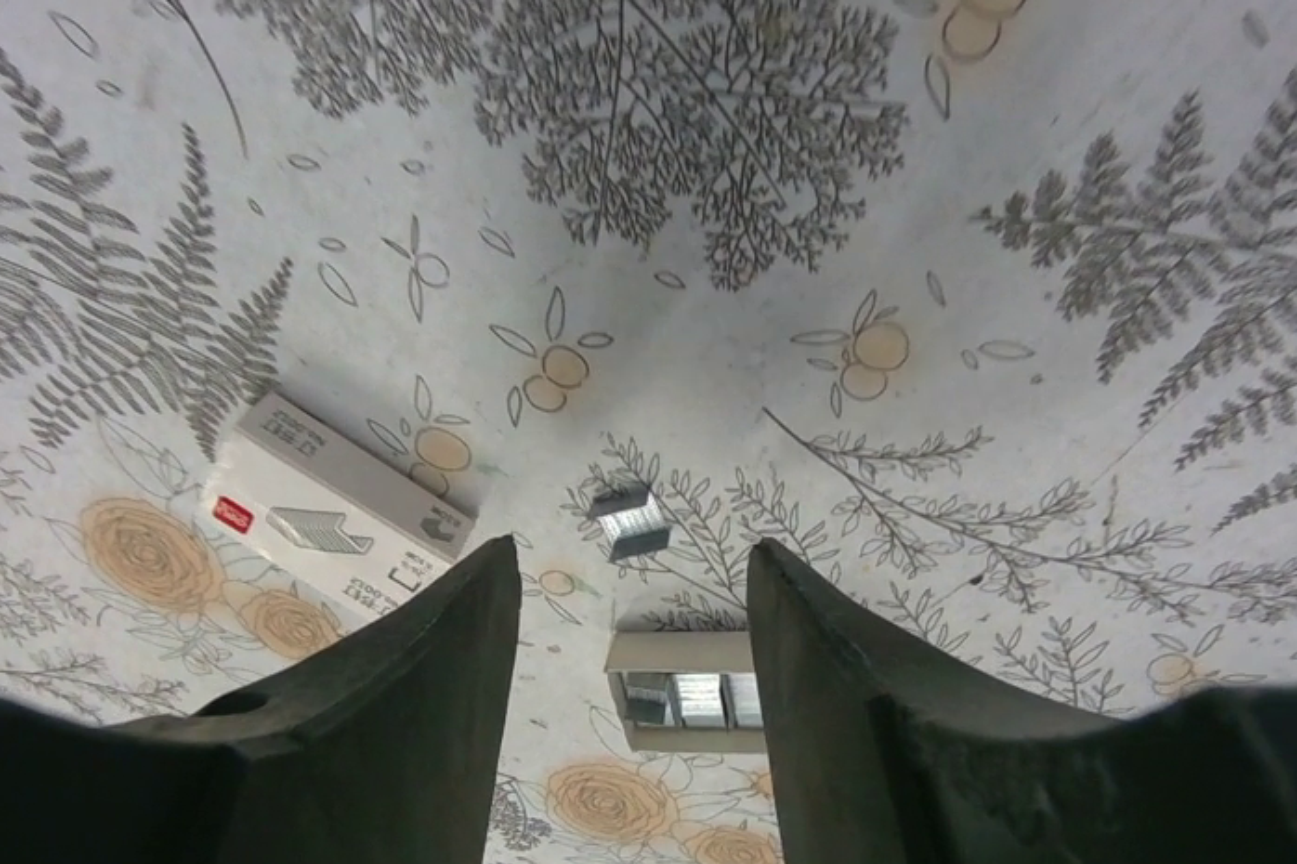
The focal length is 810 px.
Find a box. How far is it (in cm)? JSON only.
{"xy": [301, 497], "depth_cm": 17.1}
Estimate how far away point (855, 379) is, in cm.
15.3
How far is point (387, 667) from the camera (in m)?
0.085
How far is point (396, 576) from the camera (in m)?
0.179
